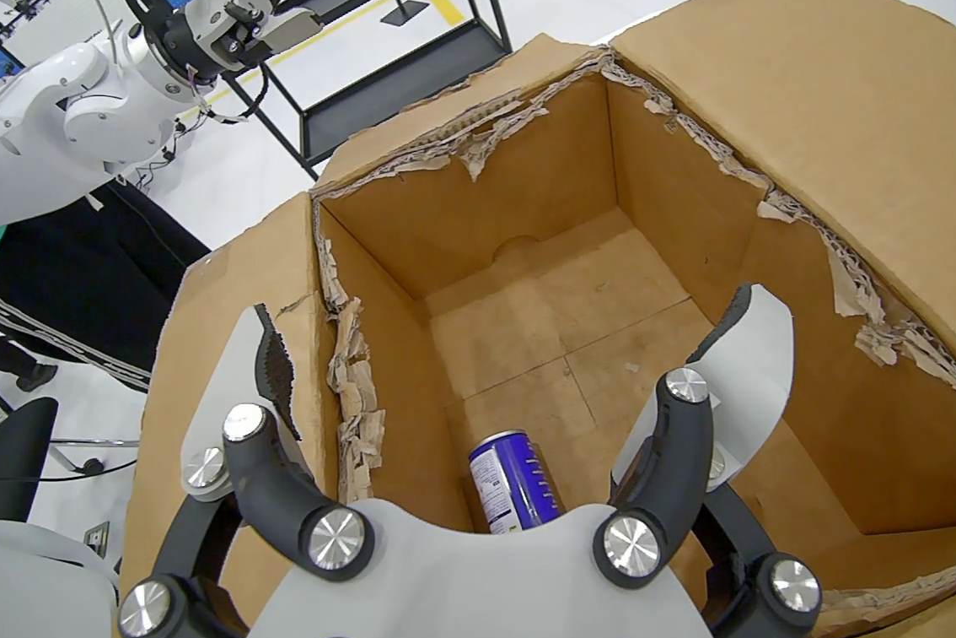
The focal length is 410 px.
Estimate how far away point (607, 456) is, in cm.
27.9
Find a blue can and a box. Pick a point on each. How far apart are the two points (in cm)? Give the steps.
Blue can: pixel (515, 477), depth ≈ 25.0 cm
Box: pixel (675, 187), depth ≈ 25.1 cm
Difference in the image plane ≈ 20.6 cm
Depth difference = 25.1 - 25.0 = 0.1 cm
Straight-line distance = √(difference in the image plane² + depth difference²) = √(20.6² + 0.1²) = 20.6 cm
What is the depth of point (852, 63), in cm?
17.7
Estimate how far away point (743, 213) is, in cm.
19.4
